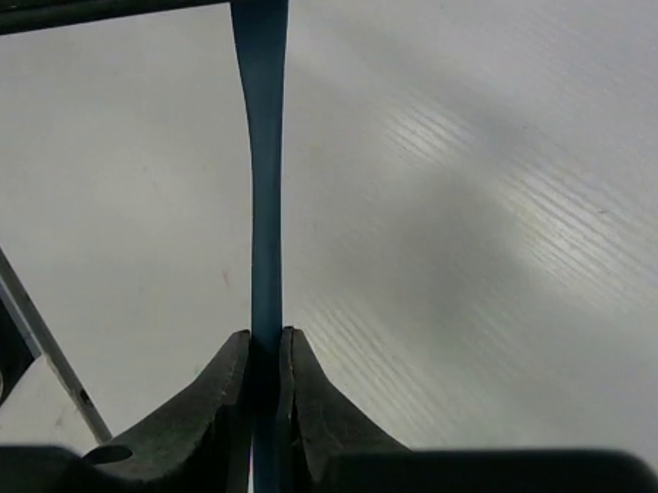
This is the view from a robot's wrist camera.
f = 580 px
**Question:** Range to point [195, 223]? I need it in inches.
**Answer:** 13.4

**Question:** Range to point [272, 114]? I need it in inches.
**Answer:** 5.3

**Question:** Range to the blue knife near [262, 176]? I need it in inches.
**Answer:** 5.4

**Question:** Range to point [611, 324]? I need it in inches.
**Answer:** 9.3

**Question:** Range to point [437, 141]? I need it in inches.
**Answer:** 11.1

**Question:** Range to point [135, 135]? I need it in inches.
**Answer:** 14.7

